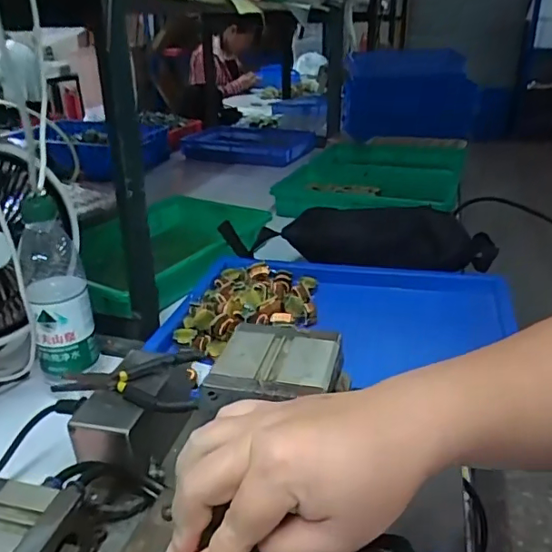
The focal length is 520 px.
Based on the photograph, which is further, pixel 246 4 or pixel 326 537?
pixel 246 4

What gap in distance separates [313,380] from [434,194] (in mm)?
969

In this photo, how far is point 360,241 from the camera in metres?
0.767

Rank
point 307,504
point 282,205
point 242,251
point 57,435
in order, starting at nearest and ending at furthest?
point 307,504 → point 57,435 → point 242,251 → point 282,205

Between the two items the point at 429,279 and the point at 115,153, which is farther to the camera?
the point at 429,279

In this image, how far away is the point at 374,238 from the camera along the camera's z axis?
0.771 metres

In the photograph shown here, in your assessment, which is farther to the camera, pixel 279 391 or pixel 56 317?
pixel 56 317

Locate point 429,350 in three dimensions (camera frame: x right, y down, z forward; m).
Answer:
(0.234, 0.114, 0.790)

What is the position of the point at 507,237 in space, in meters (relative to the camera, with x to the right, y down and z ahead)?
(0.344, -0.057, 0.771)

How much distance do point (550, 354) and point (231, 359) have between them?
22.2 cm

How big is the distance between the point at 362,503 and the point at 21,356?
0.471 m

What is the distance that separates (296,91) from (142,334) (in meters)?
2.377

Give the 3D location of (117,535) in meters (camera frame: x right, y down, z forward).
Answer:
(-0.118, 0.193, 0.387)

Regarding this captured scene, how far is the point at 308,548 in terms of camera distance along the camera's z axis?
0.256 metres

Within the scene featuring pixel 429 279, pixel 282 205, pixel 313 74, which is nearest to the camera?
pixel 429 279

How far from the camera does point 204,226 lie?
0.995m

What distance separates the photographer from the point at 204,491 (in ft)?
0.846

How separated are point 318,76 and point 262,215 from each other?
1929 millimetres

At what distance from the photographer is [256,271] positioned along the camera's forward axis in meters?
0.764

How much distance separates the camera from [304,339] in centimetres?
43.0

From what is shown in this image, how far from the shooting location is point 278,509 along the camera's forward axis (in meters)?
0.247

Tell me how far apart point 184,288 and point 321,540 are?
539mm

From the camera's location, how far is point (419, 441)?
265mm
